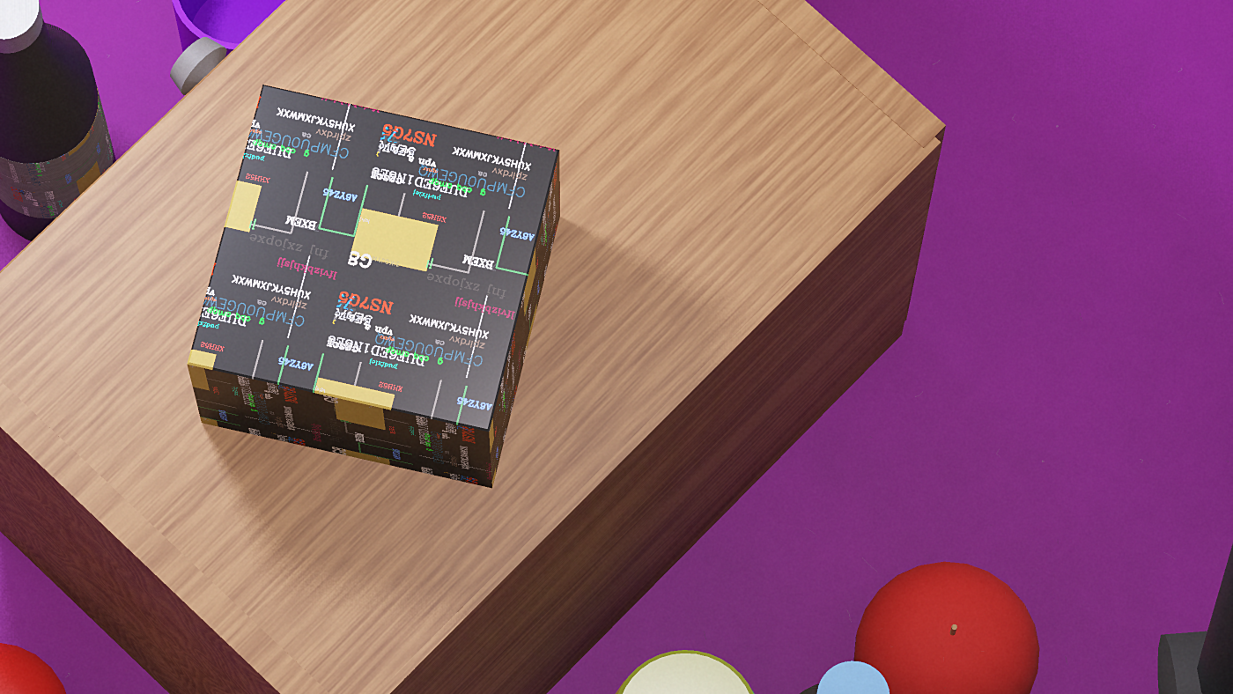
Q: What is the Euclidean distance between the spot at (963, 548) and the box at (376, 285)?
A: 1.4 ft
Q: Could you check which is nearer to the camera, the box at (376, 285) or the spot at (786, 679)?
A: the box at (376, 285)
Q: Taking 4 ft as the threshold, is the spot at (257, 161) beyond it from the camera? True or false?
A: true
